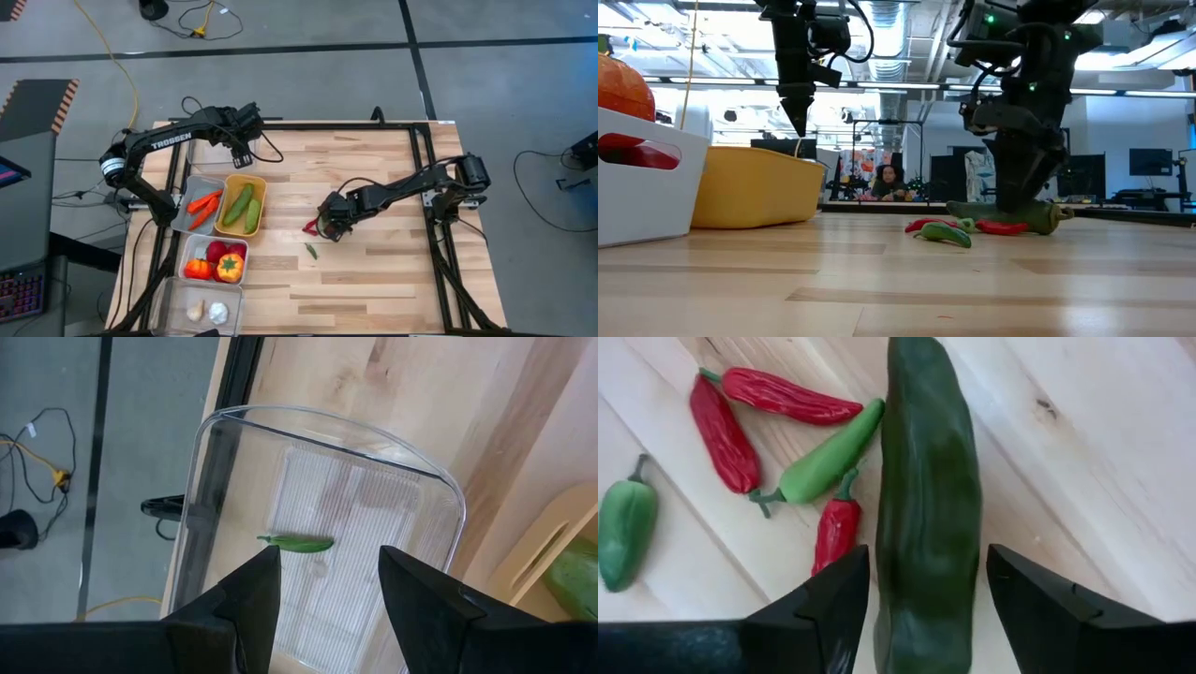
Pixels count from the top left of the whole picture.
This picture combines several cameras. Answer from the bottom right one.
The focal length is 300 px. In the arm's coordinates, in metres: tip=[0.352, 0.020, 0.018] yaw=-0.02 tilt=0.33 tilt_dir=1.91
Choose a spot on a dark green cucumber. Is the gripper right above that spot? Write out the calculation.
Dark green cucumber: pixel (927, 478)
Spot straight below the gripper: (932, 558)
Offset right in the picture ≈ -0.001 m
Offset up in the picture ≈ 0.029 m
Picture right, in the arm's axes = (cos(yaw), sin(yaw)) = (cos(-0.02), sin(-0.02)) = (1.000, -0.020)
Picture up, in the arm's axes = (-sin(yaw), cos(yaw)) = (0.020, 1.000)
Move = offset right × picture right + offset up × picture up = -0.001 × (1.000, -0.020) + 0.029 × (0.020, 1.000) = (0.000, 0.029) m
New position = tip + move = (0.352, 0.020) + (0.000, 0.029) = (0.352, 0.049) m
Length of the move = √(0.000² + 0.029²) = 0.029 m
Lined up (within 0.02 m)? 0.029 ≥ 0.02, so no
